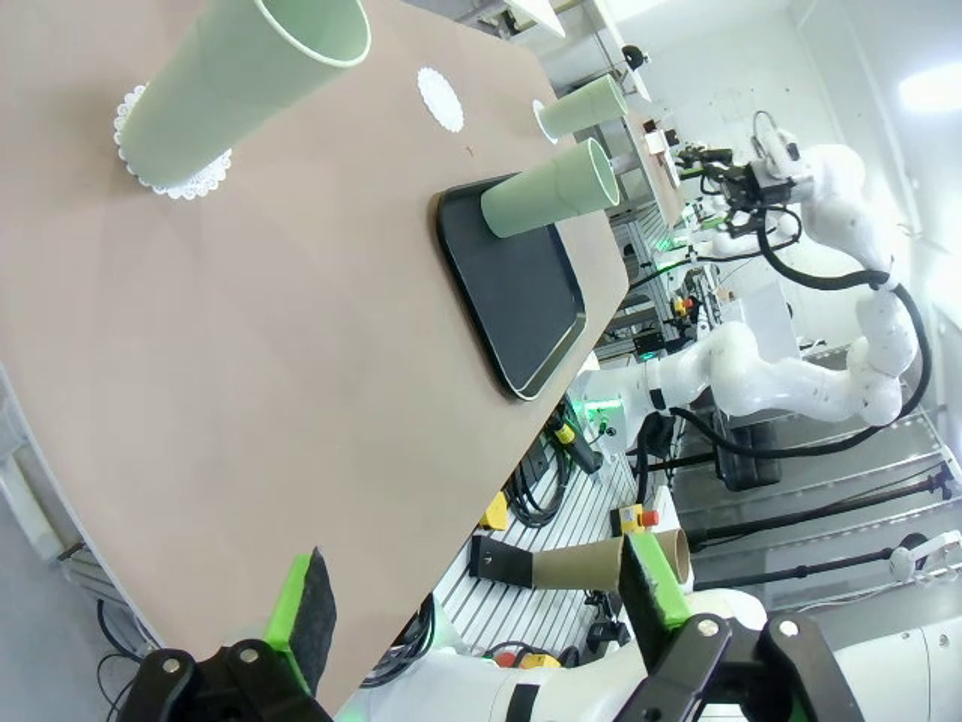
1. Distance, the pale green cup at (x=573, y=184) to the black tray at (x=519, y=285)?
roughly 16.8 centimeters
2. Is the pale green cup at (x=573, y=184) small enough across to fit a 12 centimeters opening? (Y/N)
Y
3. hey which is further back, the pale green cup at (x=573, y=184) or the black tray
That's the black tray.
